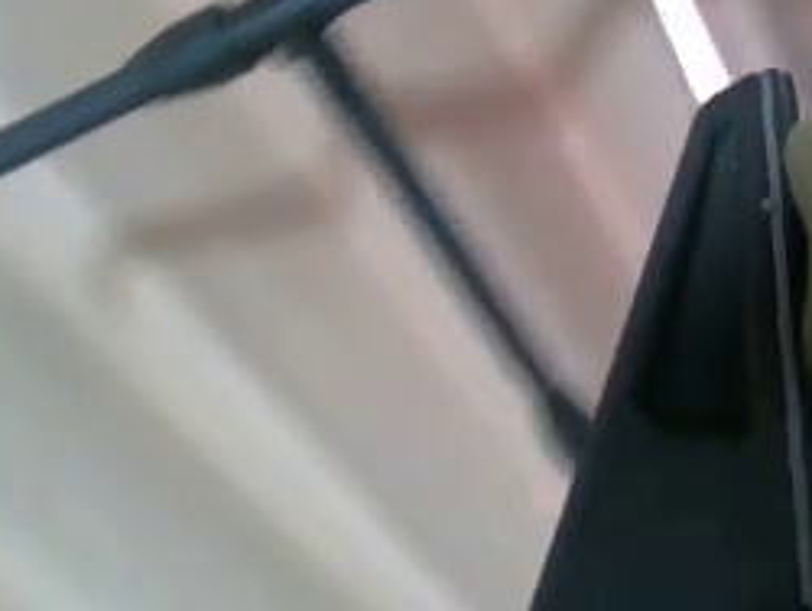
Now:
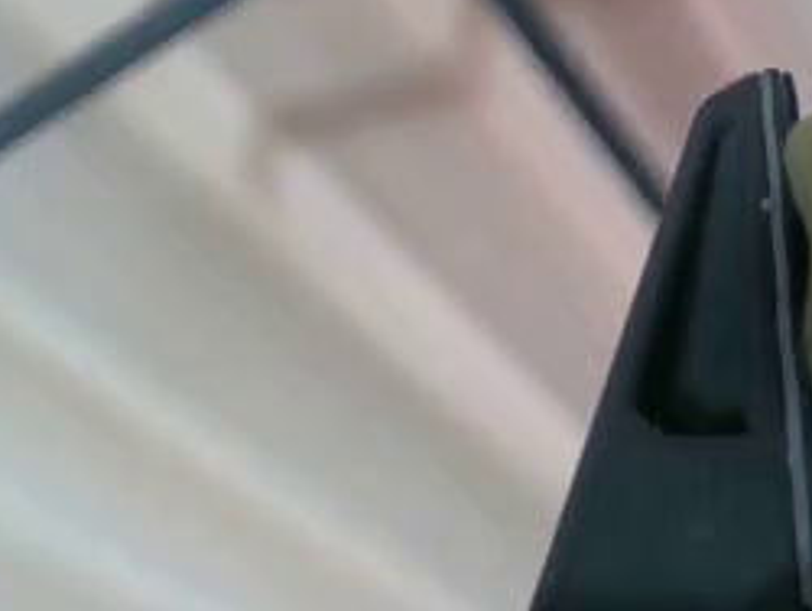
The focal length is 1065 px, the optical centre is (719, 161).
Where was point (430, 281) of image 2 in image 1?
[276, 404]
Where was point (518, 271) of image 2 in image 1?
[370, 396]
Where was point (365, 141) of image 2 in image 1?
[221, 259]
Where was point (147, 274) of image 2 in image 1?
out of view
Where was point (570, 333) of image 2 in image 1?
[419, 460]
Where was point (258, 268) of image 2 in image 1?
[90, 383]
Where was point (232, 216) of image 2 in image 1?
[68, 328]
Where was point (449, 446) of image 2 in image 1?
[281, 577]
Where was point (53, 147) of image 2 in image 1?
out of view
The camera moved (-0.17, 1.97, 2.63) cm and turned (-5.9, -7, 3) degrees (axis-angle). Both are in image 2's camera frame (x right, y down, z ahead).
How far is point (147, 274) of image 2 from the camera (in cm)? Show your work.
Same point in image 1: out of view, so can't triangulate
Depth ≈ 80.9 cm
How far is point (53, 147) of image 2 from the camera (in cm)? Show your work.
Same point in image 1: out of view, so can't triangulate
Depth ≈ 74.0 cm
